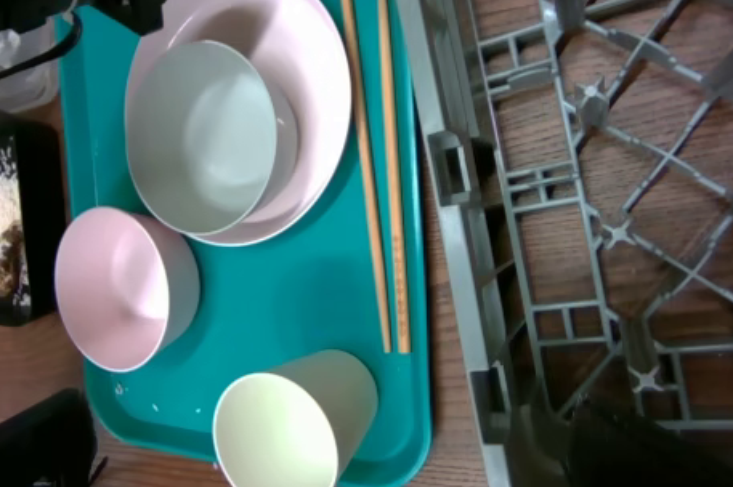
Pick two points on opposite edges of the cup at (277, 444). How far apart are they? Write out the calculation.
Actual span ≈ 9.1 cm
Edges: (219, 463), (374, 414)
Span in pixels = √((374 - 219)² + (463 - 414)²) = 163 px
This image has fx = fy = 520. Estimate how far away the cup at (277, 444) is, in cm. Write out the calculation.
Depth = focal length × actual span / span in pixels = 520 × 9.1 / 163 = 29.0 cm
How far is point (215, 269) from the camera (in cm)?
38.5
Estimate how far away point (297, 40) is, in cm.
32.9
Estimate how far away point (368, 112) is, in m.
0.322
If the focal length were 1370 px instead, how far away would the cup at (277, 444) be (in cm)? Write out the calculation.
Depth = focal length × actual span / span in pixels = 1370 × 9.1 / 163 = 76.5 cm
